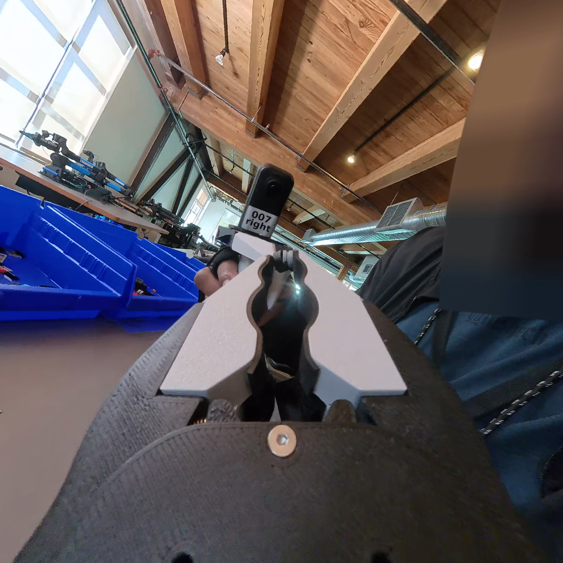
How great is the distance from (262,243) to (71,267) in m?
0.413

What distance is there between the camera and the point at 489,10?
174.9 cm

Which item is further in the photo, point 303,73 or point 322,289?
point 303,73

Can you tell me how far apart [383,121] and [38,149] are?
4.368m

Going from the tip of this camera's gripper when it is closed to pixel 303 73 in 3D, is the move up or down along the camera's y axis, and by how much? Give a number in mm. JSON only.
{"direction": "up", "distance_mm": 2722}

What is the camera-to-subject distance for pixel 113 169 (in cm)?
433.0

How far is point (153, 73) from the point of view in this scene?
3572mm

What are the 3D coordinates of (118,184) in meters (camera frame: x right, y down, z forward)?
(-1.626, -0.970, 2.349)

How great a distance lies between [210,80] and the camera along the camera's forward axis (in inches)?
169.50

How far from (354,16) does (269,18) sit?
832 millimetres

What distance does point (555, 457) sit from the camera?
0.170m

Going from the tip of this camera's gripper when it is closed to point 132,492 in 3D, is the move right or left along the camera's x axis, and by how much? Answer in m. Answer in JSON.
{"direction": "left", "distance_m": 0.028}

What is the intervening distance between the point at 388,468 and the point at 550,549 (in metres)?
0.225

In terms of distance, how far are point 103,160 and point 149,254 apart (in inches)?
184.25

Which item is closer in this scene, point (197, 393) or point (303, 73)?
point (197, 393)

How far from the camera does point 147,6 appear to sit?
9.872 feet

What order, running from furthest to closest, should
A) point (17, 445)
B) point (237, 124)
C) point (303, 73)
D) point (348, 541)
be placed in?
point (237, 124)
point (303, 73)
point (17, 445)
point (348, 541)

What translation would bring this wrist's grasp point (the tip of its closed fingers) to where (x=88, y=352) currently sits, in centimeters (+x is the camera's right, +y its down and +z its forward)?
(-24.7, 10.7, 15.0)

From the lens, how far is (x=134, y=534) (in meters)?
0.039

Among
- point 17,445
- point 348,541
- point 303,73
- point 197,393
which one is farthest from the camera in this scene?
point 303,73

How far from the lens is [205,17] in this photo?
10.282 feet

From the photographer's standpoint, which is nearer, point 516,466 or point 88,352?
point 516,466

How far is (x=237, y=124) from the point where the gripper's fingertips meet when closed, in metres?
5.618

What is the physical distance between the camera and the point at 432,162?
2.931 meters

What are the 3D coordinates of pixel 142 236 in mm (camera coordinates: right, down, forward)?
(-2847, -925, 4822)

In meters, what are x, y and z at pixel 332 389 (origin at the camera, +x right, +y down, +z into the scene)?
(0.015, 0.031, 0.067)

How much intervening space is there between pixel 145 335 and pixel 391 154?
4259 mm
